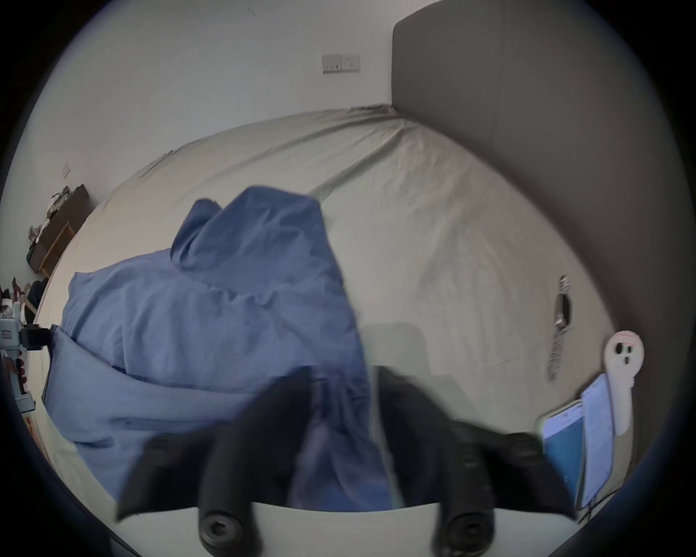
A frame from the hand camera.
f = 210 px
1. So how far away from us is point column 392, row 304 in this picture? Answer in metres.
0.164
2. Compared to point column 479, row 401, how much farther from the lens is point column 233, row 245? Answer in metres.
0.074
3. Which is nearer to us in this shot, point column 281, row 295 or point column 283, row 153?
point column 281, row 295
